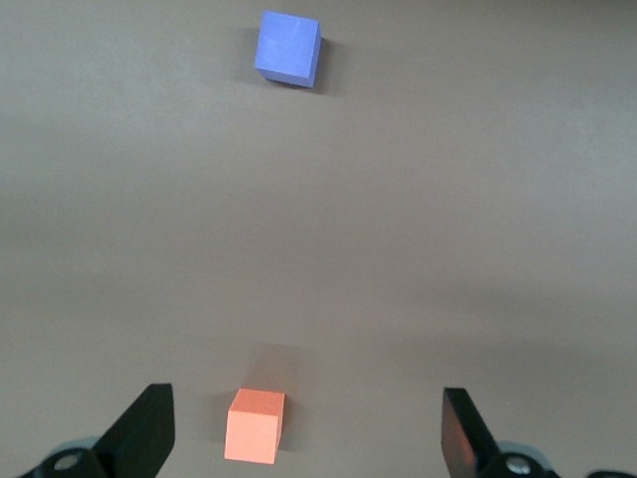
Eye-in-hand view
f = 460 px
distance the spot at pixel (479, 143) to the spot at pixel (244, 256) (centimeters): 32.3
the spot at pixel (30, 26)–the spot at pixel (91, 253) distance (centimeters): 28.0
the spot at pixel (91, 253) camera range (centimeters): 59.3
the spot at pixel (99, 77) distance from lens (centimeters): 55.8
